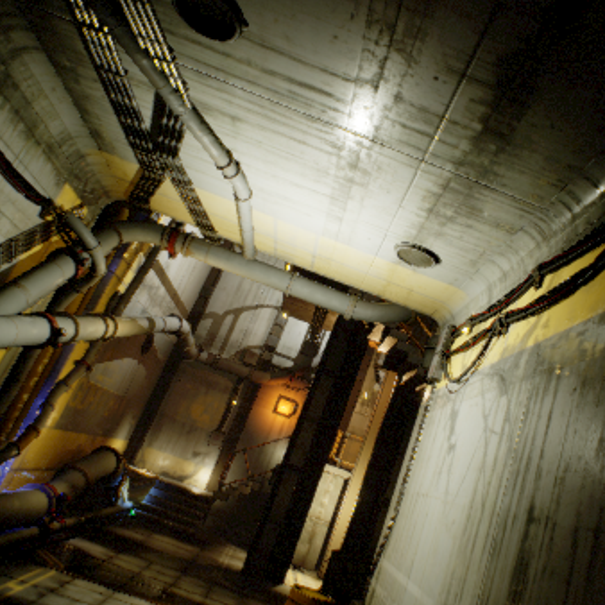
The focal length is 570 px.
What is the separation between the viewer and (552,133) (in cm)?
592

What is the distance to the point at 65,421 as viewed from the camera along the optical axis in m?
16.4

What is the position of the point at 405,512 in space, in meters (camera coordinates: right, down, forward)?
(1.92, 3.83, 10.43)

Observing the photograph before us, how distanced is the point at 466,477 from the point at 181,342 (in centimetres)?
1495

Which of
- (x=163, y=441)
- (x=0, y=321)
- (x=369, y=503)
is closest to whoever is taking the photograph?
(x=0, y=321)

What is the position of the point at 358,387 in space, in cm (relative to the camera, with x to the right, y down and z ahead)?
(252, 361, 2453)

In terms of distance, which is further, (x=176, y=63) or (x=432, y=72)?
(x=176, y=63)

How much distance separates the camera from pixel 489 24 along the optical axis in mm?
4976

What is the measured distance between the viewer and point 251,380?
23870 millimetres

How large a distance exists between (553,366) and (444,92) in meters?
3.28

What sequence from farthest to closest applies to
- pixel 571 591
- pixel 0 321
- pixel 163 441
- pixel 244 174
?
pixel 163 441, pixel 244 174, pixel 0 321, pixel 571 591

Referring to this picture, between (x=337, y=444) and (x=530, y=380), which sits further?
(x=337, y=444)

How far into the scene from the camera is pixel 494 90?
224 inches

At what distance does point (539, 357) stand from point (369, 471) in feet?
38.8

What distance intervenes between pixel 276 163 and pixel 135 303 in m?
10.2

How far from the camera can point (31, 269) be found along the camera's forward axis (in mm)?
10878

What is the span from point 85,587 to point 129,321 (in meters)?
5.86

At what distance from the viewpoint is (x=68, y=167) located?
1138cm

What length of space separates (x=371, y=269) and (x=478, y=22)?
6.96m

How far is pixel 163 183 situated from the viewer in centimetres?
1166

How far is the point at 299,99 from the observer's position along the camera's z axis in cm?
724

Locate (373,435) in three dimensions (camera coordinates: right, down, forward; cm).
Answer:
(275, 497, 2147)

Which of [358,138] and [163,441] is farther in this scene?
[163,441]
